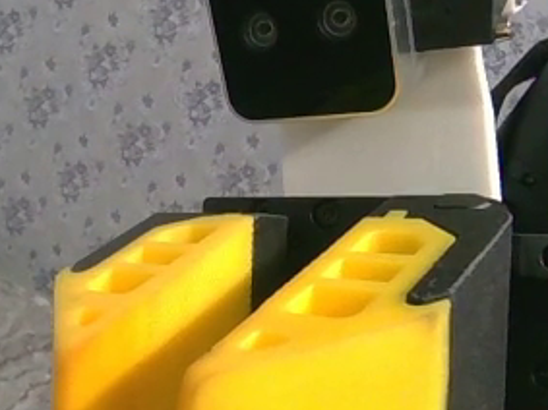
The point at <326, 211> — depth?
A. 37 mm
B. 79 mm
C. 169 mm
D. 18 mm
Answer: C
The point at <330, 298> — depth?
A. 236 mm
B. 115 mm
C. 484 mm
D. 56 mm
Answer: B
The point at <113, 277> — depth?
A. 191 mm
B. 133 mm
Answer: B
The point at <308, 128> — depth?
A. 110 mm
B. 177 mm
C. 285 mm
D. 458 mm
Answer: B
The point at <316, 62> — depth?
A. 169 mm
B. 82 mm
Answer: A
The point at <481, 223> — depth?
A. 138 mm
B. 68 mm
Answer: A
